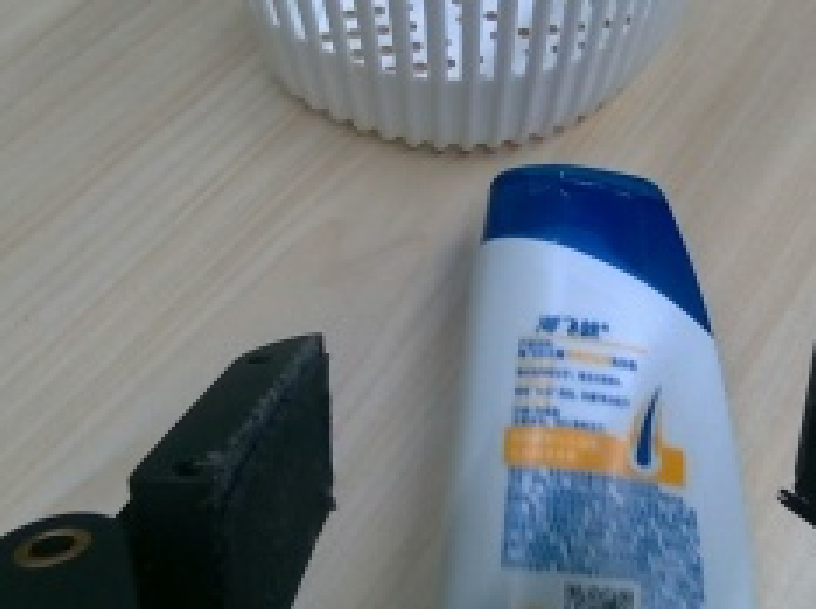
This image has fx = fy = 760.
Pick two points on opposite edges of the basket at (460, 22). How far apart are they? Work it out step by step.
Actual span ≈ 10.7 cm
Edges: (260, 33), (667, 33)
Apparent span = 667 − 260 = 407 px
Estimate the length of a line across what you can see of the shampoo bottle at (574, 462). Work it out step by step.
Actual span ≈ 5.6 cm
Edges: (457, 462), (737, 462)
Apparent span = 737 − 457 = 280 px
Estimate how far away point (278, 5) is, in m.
0.179
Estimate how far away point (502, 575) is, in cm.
12.9
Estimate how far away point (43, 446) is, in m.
0.170
